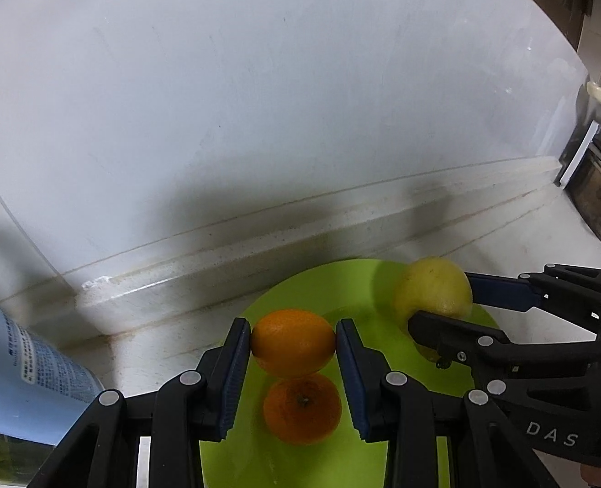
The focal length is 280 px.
**Question:** How much distance separates the camera from the surface at (487, 137)? Give it in inches. Roughly is fine. Say it as you would aloud.
**Answer:** Eight inches.

**Question:** What's the z-distance of the surface at (517, 368) from the camera? Give it in inches. Roughly is fine. Say it as you would aloud.
**Answer:** Three inches.

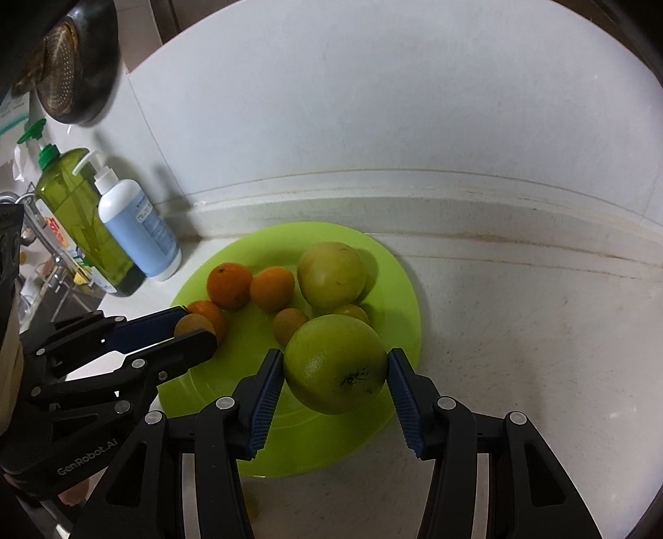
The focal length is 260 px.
**Question:** How much distance separates the camera from the surface at (199, 241)? Give it in inches. Roughly is fine. Say it as you would aloud.
**Answer:** Twelve inches.

**Question:** What's the z-distance of the surface at (494, 314) from the camera? Give it in inches. Roughly is fine. Say it as you would aloud.
**Answer:** Seven inches.

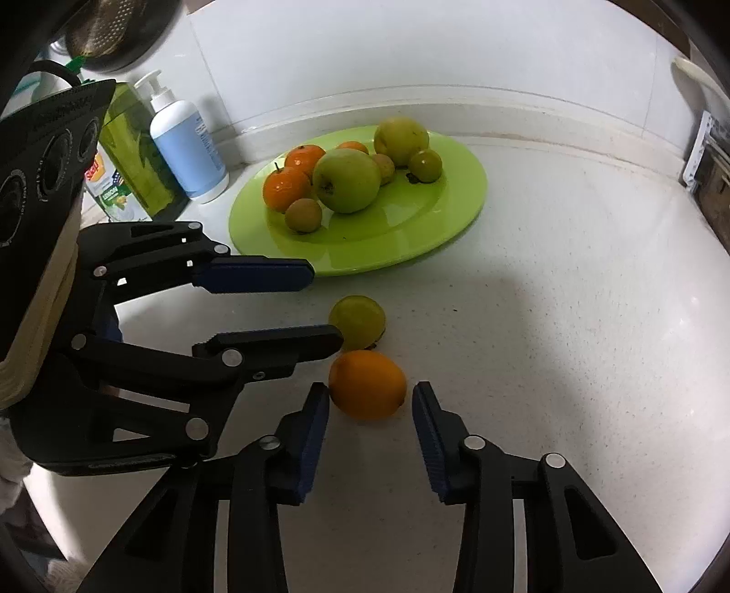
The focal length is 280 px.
**Question:** How much distance separates the camera from the surface at (164, 381)? Give it in inches. Roughly is fine. Say it as you would aloud.
**Answer:** Three inches.

**Question:** What's the z-distance of the surface at (596, 197) from the camera? Give it in inches. Roughly is fine. Say it as you would aloud.
**Answer:** Eight inches.

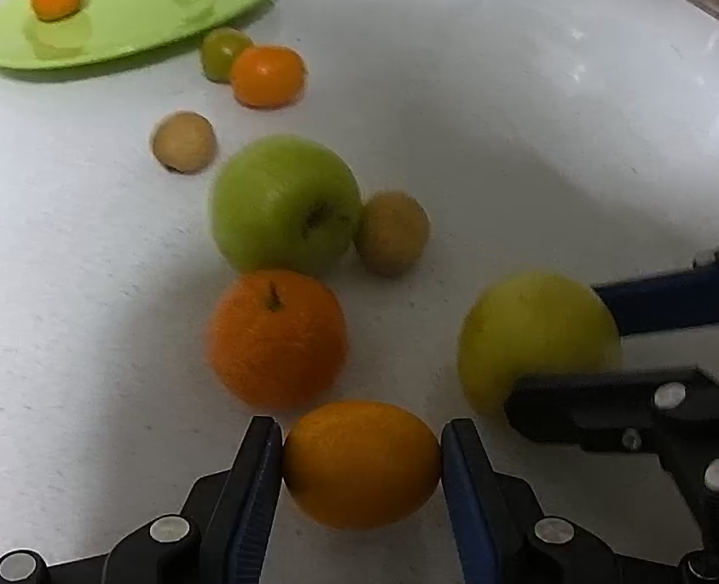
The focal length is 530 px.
**Question:** How much distance separates the camera from the surface at (253, 511)? Give it in inches. Roughly is fine. Say it as you would aloud.
**Answer:** Three inches.

**Question:** What's the z-distance of the surface at (101, 107) from the camera? Give it in inches. Roughly is fine. Say it as you would aloud.
**Answer:** Ten inches.

